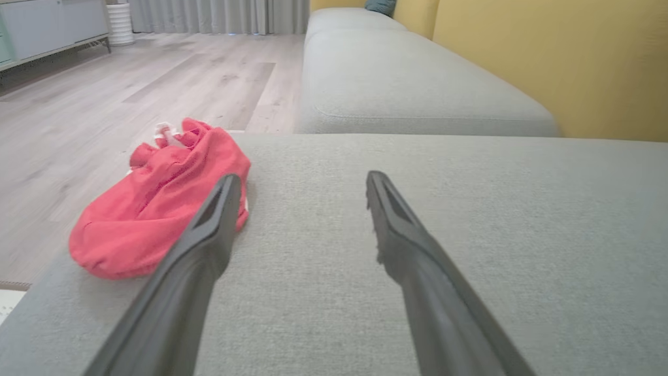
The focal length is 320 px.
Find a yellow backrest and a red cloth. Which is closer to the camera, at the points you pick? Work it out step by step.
Yellow backrest: pixel (587, 23), depth ≈ 65.4 cm
Red cloth: pixel (134, 221), depth ≈ 25.0 cm
Depths: 25.0 < 65.4
Answer: red cloth
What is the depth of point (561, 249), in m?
0.275
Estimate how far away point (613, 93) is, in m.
0.602
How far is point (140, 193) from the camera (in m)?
0.272
